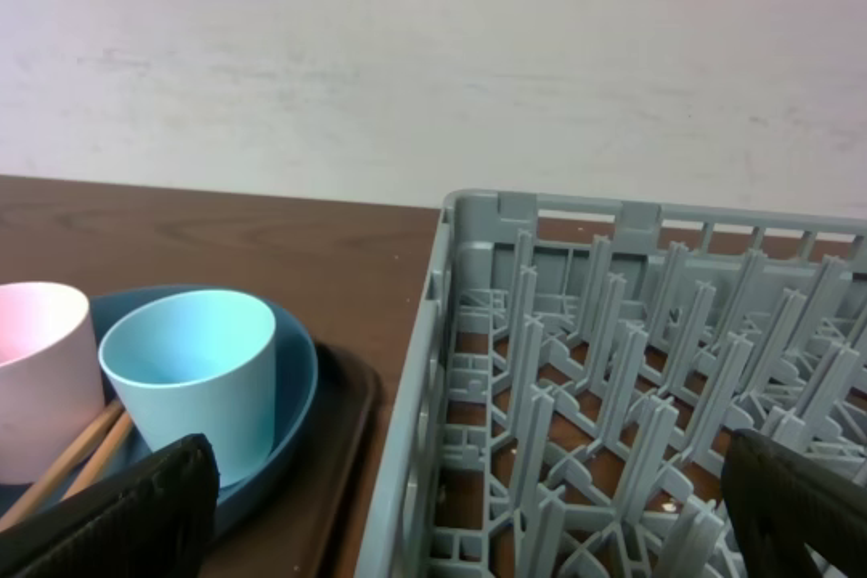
Query: Identify which of the brown tray at (275,546) and the pink cup at (24,378) is closer to the gripper's fingertips.
Result: The brown tray.
Query: Quick check: if the gripper pushes 400 millimeters straight ahead, do the fingertips go beyond the light blue cup at (185,352)? Yes or no?
Result: Yes.
Query: Looking at the picture, are the fingertips to the right or to the left of the light blue cup at (185,352)?
Result: Right.
Query: Answer down or up: on screen, which way is the light blue cup at (185,352) from the brown tray at (275,546)?
Result: Up.
